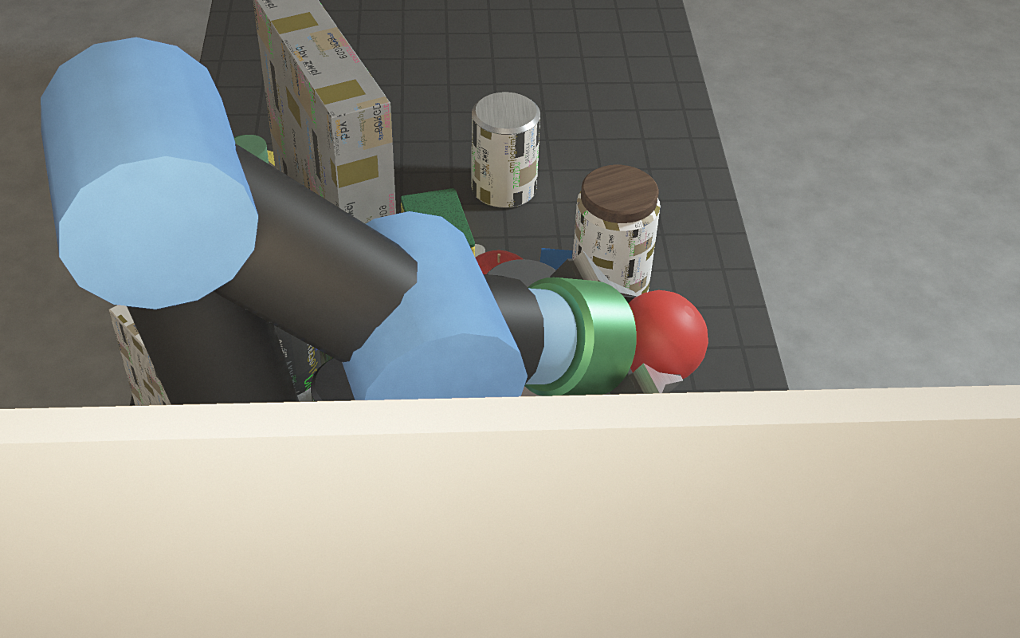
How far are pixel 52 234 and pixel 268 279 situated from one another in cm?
182.2

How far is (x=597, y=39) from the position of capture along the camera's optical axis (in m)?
1.688

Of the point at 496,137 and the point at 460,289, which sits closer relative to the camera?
the point at 460,289

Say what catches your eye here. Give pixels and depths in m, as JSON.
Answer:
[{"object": "jar", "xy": [618, 224], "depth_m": 1.238}]

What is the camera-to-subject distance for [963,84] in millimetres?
2784

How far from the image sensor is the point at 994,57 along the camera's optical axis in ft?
9.394

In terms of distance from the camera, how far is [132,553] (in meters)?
0.629

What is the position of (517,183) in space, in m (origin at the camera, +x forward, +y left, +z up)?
(1.418, -0.008, 0.148)

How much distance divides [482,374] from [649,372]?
0.558ft

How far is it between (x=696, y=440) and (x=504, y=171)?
0.845m

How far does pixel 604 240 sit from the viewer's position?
1.250 metres

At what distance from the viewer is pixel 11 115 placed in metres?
2.627

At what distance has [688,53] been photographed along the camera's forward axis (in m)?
1.671

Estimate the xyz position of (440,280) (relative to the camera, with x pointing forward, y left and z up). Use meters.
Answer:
(0.746, 0.040, 0.022)

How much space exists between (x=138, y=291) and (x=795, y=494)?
353 millimetres

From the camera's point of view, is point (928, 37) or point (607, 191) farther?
point (928, 37)

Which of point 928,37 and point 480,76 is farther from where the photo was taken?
point 928,37

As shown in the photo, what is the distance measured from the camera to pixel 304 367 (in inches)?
46.15
